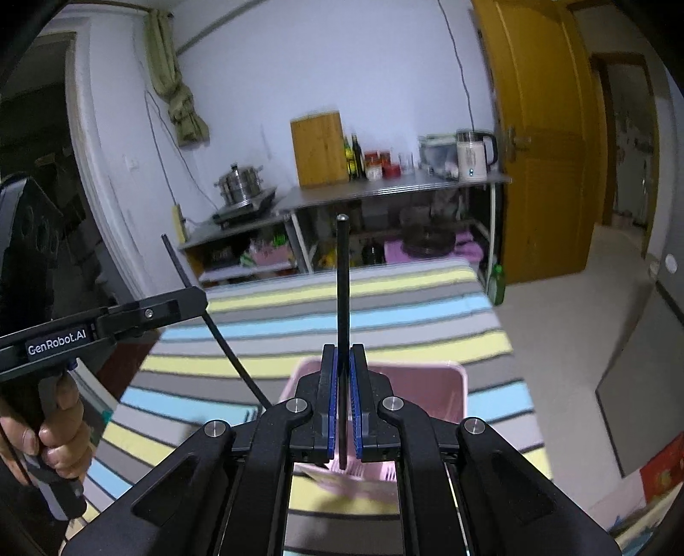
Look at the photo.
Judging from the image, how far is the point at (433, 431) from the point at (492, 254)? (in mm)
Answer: 1440 millimeters
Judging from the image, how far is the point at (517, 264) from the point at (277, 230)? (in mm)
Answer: 1413 millimeters
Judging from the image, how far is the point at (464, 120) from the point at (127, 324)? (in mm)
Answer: 1754 millimeters
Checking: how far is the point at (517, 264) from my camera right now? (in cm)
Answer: 133.7 centimeters
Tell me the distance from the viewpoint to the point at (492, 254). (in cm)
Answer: 124.7 centimeters
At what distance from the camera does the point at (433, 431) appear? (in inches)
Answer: 2.6 inches
